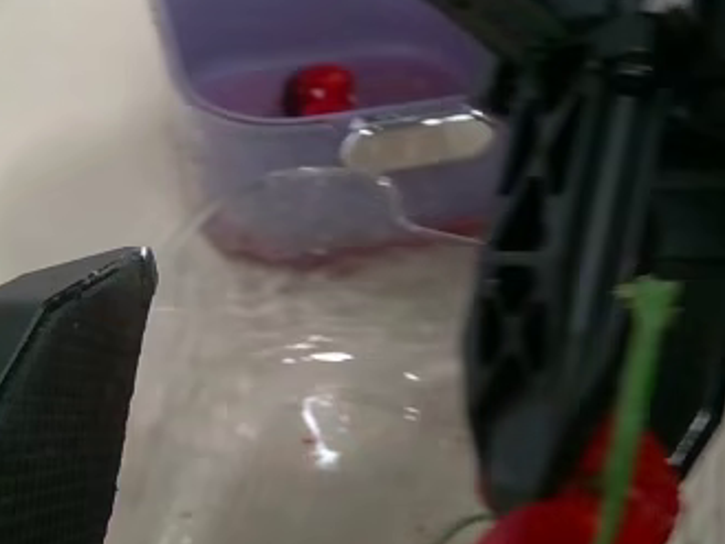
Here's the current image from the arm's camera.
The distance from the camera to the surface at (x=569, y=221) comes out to 12.3 cm.
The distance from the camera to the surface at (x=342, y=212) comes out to 30.7 cm.
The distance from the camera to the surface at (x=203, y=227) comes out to 32.7 cm.
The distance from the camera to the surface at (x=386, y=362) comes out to 30.0 cm.
